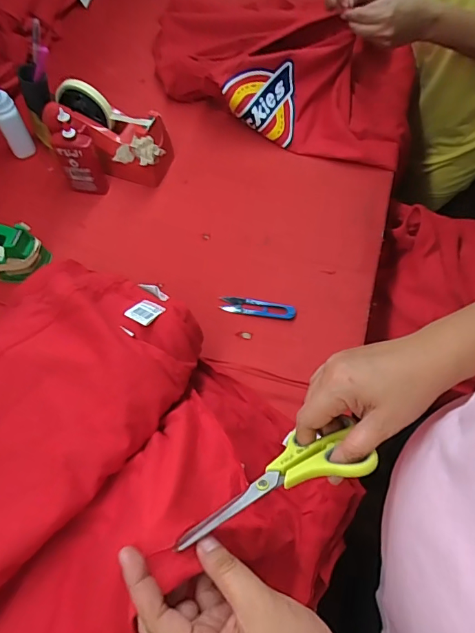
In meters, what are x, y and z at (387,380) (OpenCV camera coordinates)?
(0.122, 0.052, 0.354)

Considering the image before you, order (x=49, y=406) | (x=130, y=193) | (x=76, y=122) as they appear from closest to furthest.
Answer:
(x=49, y=406)
(x=76, y=122)
(x=130, y=193)

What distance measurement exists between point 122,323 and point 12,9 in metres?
0.649

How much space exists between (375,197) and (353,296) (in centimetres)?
19.1

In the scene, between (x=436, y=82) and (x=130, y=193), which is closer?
(x=130, y=193)

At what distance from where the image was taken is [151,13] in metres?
0.827

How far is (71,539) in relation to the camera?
426 mm

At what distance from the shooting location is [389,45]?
702 mm

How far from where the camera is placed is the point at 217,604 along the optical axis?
1.032 feet

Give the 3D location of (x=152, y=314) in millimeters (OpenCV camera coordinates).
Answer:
(-93, -3, 476)

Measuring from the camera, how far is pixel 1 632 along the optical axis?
393 mm

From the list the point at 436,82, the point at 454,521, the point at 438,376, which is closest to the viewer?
the point at 454,521

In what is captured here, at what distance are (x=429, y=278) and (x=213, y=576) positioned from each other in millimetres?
590

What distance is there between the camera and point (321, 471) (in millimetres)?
356

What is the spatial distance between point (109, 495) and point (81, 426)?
81mm

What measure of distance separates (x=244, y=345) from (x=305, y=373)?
0.292 feet

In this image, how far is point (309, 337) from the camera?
0.589 metres

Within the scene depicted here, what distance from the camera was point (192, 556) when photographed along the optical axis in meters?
0.314

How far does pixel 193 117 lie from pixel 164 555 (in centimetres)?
68.0

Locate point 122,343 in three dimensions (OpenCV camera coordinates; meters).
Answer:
(-0.118, 0.028, 0.445)

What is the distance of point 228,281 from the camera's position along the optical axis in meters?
0.624

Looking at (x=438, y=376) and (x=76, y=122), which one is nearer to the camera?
(x=438, y=376)

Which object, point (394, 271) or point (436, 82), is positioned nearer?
point (394, 271)
